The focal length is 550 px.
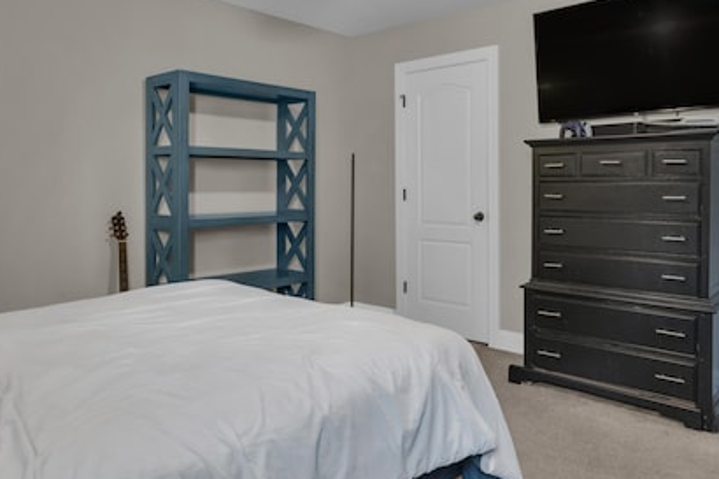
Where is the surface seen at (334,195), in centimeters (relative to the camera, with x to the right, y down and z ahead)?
(-21, -40, 484)

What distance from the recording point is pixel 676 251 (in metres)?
2.78

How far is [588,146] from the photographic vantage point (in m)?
3.03

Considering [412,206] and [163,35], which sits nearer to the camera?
[163,35]

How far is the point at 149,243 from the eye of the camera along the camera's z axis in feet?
12.3

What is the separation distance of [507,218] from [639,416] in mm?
1582

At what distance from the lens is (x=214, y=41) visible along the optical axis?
3953mm

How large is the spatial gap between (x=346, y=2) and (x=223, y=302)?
2.55m

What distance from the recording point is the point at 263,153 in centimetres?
389

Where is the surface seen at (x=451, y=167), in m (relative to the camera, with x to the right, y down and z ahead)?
(0.73, -0.57, 4.23)

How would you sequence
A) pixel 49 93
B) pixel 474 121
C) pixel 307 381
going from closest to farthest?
pixel 307 381
pixel 49 93
pixel 474 121

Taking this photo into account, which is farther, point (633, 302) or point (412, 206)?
point (412, 206)

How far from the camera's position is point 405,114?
4.51m

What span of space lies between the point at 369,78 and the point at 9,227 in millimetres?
2895

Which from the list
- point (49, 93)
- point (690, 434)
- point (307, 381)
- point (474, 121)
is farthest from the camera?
point (474, 121)

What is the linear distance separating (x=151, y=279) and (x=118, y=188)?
2.06ft

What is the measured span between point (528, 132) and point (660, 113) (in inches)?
34.9

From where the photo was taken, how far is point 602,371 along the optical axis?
3.05 metres

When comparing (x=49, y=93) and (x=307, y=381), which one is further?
(x=49, y=93)

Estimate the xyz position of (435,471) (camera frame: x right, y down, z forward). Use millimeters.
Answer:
(243, 718, 1758)

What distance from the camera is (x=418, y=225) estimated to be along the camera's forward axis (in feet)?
14.8

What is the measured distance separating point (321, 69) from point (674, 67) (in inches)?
109

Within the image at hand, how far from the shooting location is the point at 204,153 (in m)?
3.62
